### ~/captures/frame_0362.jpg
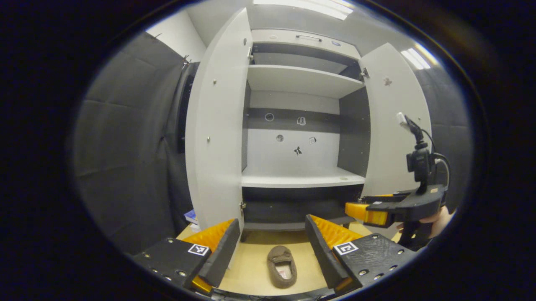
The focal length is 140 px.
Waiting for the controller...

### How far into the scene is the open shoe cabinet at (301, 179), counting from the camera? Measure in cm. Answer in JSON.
{"estimate_cm": 43.0}

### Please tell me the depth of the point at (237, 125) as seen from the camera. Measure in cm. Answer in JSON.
{"estimate_cm": 32.4}

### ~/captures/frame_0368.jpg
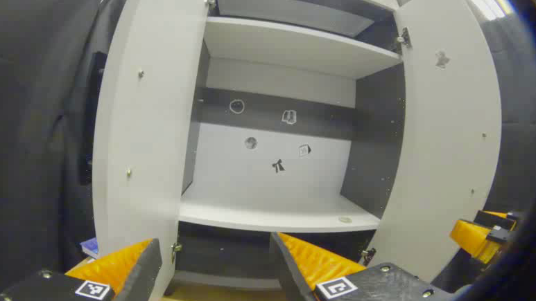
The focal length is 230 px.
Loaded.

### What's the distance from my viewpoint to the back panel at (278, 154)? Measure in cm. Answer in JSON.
{"estimate_cm": 65.8}

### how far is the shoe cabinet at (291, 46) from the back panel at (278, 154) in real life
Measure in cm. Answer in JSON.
{"estimate_cm": 34.2}

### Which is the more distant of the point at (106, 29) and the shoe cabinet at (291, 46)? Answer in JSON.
{"estimate": "point at (106, 29)"}

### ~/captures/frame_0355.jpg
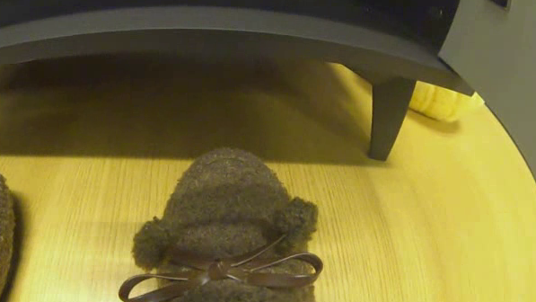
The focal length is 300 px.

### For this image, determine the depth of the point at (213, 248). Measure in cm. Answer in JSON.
{"estimate_cm": 11.3}

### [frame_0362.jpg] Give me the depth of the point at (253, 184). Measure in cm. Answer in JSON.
{"estimate_cm": 38.7}

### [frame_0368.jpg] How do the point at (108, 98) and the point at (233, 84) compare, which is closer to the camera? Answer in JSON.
{"estimate": "point at (108, 98)"}

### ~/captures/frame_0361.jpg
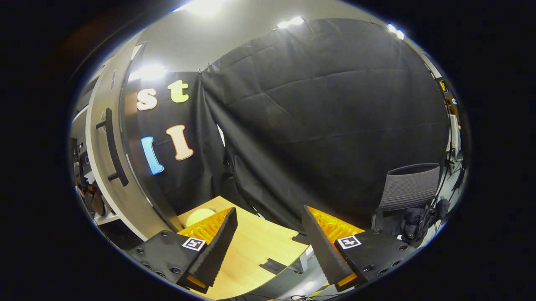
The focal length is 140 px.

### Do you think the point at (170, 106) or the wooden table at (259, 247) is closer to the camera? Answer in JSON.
{"estimate": "wooden table at (259, 247)"}

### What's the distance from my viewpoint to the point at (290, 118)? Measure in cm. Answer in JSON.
{"estimate_cm": 66.9}

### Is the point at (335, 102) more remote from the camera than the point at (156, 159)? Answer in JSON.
{"estimate": false}

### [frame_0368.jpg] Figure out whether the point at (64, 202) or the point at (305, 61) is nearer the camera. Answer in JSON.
{"estimate": "point at (305, 61)"}

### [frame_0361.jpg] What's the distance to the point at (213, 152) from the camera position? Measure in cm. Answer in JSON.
{"estimate_cm": 103.8}

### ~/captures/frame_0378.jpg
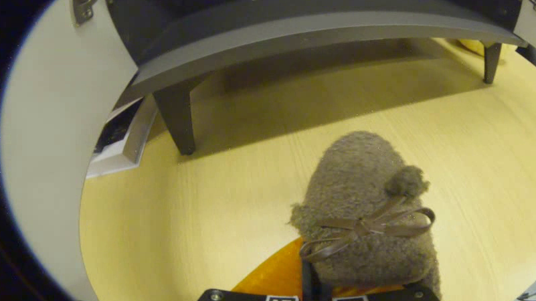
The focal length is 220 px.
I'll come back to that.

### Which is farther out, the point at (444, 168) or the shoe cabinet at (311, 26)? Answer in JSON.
{"estimate": "point at (444, 168)"}

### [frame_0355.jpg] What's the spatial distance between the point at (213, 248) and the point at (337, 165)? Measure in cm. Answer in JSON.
{"estimate_cm": 16.6}

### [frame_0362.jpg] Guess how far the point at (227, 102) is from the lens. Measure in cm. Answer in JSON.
{"estimate_cm": 23.5}

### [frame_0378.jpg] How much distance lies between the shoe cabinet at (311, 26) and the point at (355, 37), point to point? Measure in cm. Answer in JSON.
{"estimate_cm": 3.5}

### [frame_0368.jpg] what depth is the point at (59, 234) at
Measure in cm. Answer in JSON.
{"estimate_cm": 64.4}

